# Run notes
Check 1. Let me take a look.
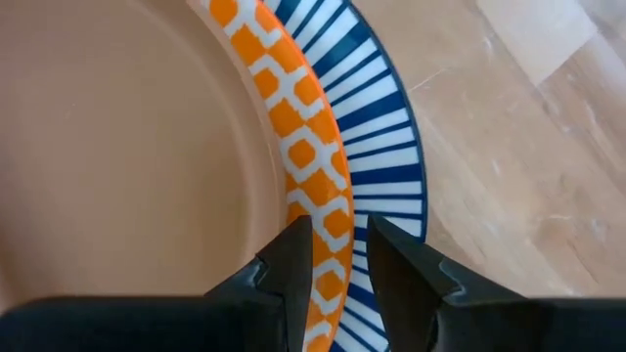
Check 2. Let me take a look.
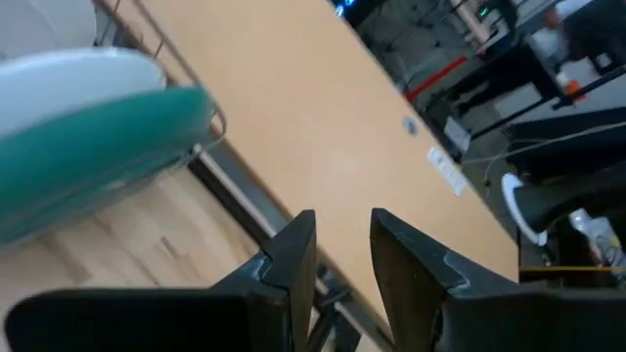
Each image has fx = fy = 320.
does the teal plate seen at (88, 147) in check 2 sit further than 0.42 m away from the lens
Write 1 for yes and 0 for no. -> 0
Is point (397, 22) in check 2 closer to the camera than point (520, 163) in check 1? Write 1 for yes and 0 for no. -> 0
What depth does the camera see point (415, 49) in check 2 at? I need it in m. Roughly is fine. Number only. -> 3.04
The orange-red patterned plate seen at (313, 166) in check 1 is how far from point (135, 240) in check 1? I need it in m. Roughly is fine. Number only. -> 0.08
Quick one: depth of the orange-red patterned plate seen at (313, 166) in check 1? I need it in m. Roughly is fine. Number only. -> 0.11
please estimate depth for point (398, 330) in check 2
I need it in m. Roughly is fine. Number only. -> 0.08
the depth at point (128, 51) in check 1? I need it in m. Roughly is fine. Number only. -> 0.12
